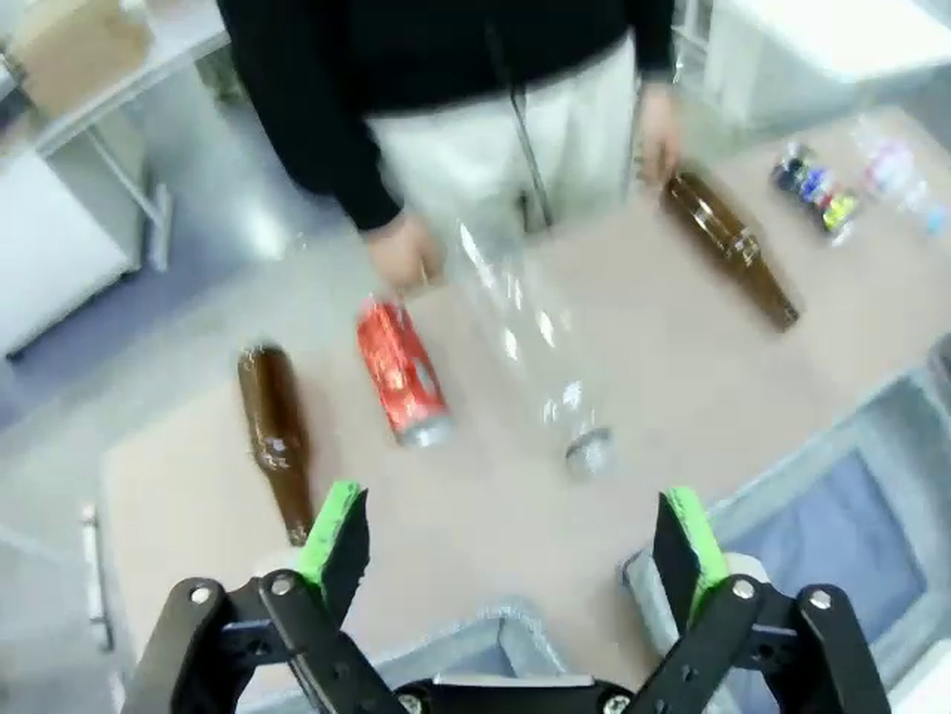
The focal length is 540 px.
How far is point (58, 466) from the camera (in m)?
1.623
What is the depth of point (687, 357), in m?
0.473
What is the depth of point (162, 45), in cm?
116.0
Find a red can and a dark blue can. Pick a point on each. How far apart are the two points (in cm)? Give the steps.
Red can: at (400, 372), depth ≈ 45.6 cm
Dark blue can: at (812, 186), depth ≈ 49.5 cm
Offset in the image plane ≈ 48.3 cm
Depth offset = 49.5 − 45.6 = 3.9 cm
Straight-line distance = √(offset in the image plane² + depth offset²) = √(48.3² + 3.9²) = 48.5 cm
